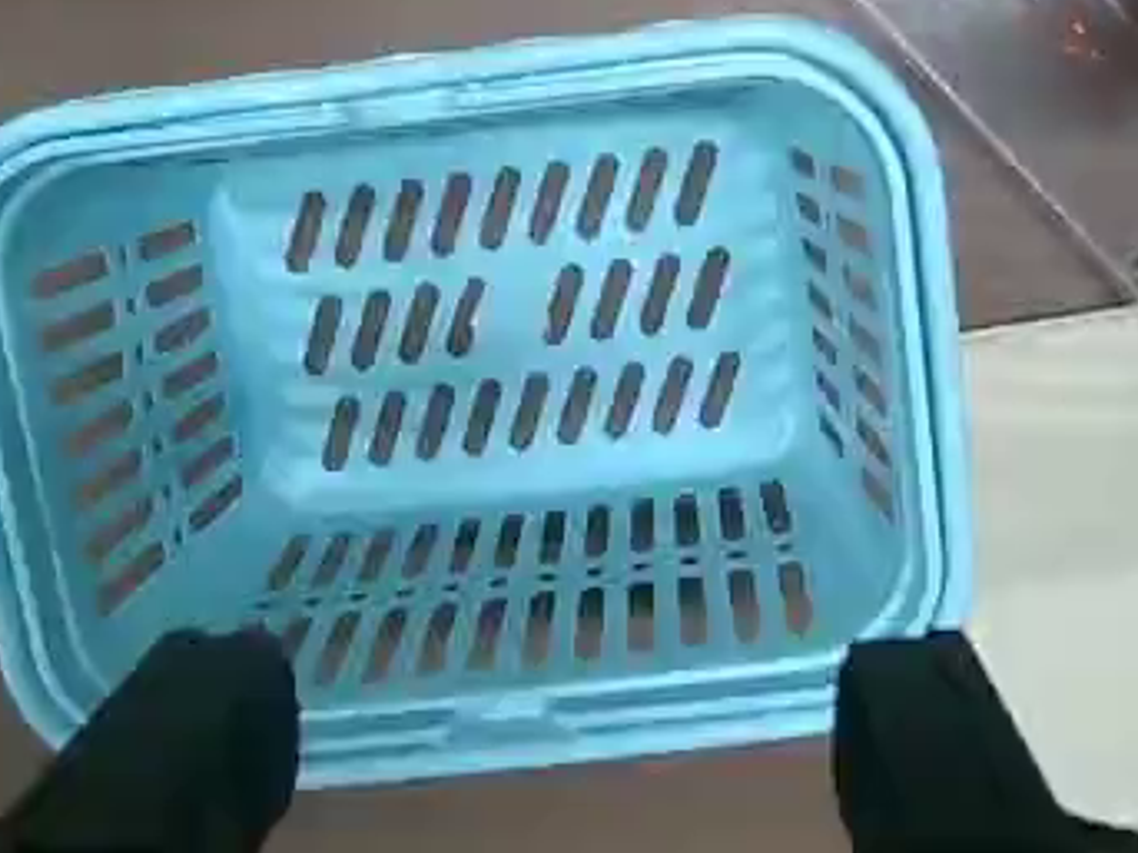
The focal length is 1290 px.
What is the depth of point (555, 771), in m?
0.619
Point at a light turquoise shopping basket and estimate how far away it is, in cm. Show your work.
Location: (439, 77)
Edge pixels: (407, 58), (492, 773)
Apparent size = √((492 − 407)² + (773 − 58)²) = 720 px
Actual size ≈ 23.3 cm
Distance = focal length × actual size ÷ apparent size = 1290 × 23.3 ÷ 720 = 41.7 cm
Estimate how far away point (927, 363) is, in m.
0.402
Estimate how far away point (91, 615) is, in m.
0.444
